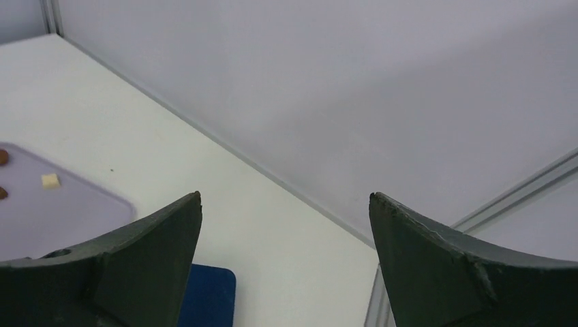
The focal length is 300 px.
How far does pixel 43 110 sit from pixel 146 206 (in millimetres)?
338

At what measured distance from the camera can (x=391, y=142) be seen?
63.6 centimetres

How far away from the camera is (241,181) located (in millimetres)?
760

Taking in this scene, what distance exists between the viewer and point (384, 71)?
562 millimetres

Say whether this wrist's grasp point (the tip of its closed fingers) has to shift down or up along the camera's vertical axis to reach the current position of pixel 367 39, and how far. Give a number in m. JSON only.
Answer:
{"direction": "up", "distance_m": 0.248}

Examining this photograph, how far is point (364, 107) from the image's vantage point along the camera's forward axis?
24.22 inches

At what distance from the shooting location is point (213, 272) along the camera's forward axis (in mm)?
518

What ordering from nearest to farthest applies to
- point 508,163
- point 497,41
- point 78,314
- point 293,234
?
point 78,314 < point 497,41 < point 508,163 < point 293,234

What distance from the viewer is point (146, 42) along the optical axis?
0.75m

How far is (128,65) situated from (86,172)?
1.182 ft

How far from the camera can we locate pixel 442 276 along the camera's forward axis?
79mm

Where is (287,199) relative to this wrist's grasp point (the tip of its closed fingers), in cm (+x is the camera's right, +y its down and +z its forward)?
(0.3, 7.7, 63.4)

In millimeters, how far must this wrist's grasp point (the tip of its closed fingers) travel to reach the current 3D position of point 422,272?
75

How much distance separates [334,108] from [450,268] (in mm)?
593

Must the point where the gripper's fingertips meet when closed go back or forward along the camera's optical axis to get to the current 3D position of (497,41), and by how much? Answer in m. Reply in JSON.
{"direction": "forward", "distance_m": 0.320}

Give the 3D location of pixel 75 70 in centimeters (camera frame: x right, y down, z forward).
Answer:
(-56.4, -25.0, 77.6)

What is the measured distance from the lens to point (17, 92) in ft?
2.19

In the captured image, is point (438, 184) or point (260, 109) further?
point (260, 109)

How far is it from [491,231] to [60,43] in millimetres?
1171

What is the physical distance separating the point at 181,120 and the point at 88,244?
2.549ft

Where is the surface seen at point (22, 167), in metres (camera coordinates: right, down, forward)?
(-0.513, 0.006, 0.566)

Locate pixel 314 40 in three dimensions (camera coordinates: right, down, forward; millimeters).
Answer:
(53, -245, 580)

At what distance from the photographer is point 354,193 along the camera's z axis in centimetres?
75.4

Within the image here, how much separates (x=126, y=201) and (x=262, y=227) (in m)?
0.30

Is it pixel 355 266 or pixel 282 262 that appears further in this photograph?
pixel 355 266

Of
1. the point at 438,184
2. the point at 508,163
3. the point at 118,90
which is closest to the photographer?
the point at 508,163
